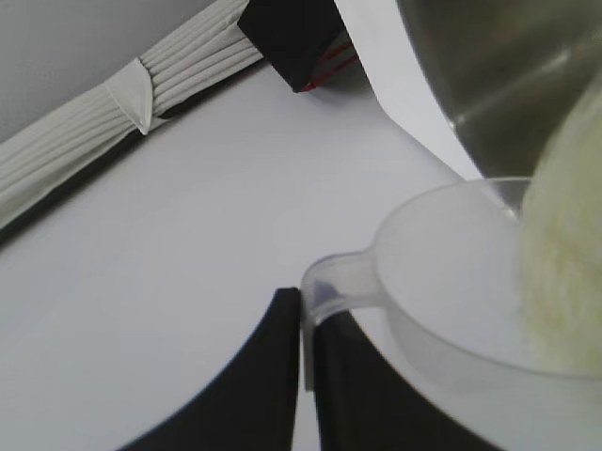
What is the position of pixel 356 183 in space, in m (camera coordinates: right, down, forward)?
(0.069, -0.041, 0.680)

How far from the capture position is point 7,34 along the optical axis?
0.809 m

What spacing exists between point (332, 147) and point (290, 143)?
0.079m

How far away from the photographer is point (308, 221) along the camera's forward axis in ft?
2.192

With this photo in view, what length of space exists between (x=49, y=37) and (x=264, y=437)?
3.131ft

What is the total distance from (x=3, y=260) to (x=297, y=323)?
872mm

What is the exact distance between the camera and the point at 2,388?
64.2cm

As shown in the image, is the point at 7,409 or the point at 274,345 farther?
the point at 7,409

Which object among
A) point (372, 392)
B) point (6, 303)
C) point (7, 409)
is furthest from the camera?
point (6, 303)

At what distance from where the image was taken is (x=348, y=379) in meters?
0.081

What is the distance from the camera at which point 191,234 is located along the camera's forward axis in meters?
0.723

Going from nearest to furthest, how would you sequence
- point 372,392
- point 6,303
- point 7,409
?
point 372,392
point 7,409
point 6,303

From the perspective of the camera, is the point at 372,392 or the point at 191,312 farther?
the point at 191,312

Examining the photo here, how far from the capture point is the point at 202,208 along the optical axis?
75.3 centimetres

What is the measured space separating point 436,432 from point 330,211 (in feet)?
1.974

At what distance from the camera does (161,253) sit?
0.715 meters

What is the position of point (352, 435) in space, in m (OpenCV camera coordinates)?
(0.006, 0.029, 0.064)

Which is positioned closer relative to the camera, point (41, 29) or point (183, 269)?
point (183, 269)

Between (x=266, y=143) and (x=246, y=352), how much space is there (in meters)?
0.734

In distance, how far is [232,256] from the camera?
0.671 m

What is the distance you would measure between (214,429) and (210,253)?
0.635 meters

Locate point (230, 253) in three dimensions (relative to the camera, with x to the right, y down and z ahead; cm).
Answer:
(-10.6, 5.6, 67.5)

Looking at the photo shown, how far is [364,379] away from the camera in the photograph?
8.1 cm
